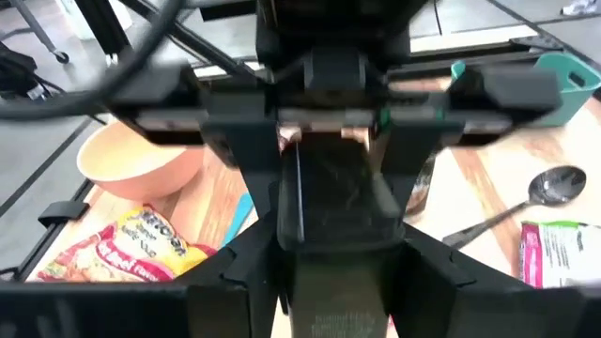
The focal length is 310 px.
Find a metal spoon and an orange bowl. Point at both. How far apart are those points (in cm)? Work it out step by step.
Metal spoon: at (556, 187), depth: about 30.6 cm
Orange bowl: at (163, 168), depth: about 33.2 cm
Offset across the image: about 40.8 cm
Depth offset = 33.2 - 30.6 = 2.6 cm
Total distance = sqrt(offset across the image^2 + depth offset^2) = sqrt(40.8^2 + 2.6^2) = 40.9 cm
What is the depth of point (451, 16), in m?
3.05
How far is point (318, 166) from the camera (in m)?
0.09
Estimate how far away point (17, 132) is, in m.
2.38
